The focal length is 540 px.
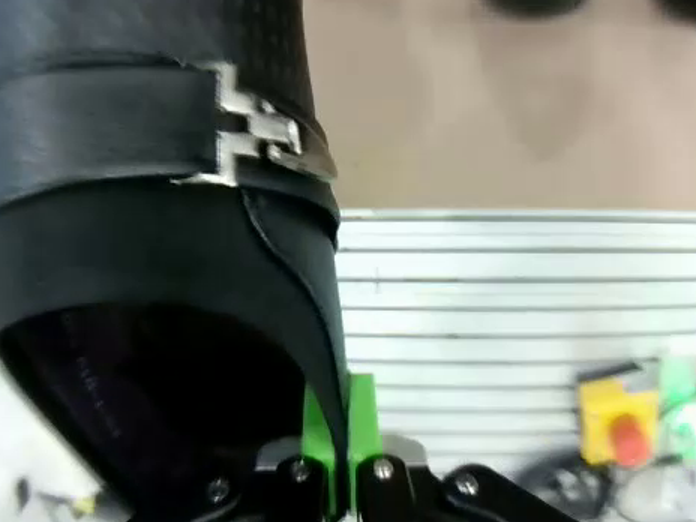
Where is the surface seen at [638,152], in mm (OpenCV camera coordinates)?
(184, -68, 308)

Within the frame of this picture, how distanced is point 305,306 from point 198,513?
0.044 metres

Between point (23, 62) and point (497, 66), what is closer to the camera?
point (23, 62)

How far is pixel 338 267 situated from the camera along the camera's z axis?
1.685 ft

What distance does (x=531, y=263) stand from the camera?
0.486m

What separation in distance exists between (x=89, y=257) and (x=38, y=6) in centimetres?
4.2

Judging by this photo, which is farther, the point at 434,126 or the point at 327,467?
the point at 434,126

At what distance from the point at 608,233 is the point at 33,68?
487 millimetres

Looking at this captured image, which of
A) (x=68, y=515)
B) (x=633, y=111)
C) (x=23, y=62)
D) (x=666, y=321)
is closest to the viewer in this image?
(x=23, y=62)

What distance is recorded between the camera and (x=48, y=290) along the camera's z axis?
0.238ft

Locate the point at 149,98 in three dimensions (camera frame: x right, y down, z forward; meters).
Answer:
(-0.030, -0.025, 0.077)

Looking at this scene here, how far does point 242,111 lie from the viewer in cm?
8.4

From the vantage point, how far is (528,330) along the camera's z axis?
0.512 m

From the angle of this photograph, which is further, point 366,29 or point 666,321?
point 666,321

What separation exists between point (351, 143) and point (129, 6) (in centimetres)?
26.1

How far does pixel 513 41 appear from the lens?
0.295 meters

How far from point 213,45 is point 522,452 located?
59.1cm

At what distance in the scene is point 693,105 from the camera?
0.290 meters

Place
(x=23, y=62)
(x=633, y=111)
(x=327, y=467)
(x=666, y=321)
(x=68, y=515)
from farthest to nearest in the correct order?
(x=68, y=515) > (x=666, y=321) > (x=633, y=111) > (x=327, y=467) > (x=23, y=62)

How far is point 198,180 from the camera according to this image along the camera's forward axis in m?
0.080

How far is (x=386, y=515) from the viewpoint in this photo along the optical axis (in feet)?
0.294

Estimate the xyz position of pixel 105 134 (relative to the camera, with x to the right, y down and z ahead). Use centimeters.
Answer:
(-3.6, -1.9, 7.4)
